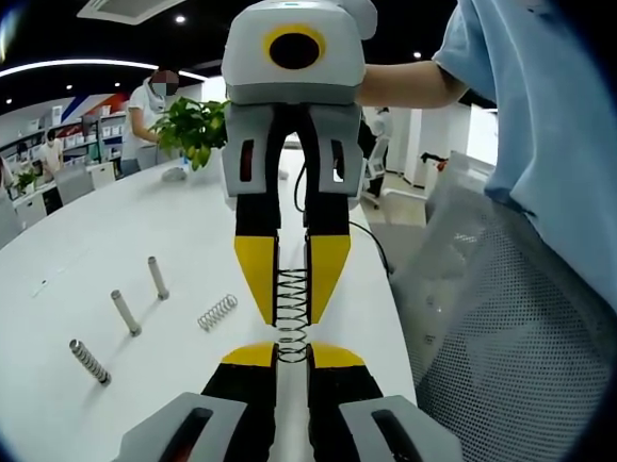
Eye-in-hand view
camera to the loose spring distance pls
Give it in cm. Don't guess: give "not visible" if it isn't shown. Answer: about 22.2 centimetres
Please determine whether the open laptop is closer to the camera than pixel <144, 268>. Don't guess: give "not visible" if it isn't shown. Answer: not visible
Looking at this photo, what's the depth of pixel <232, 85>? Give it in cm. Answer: about 9.8 centimetres
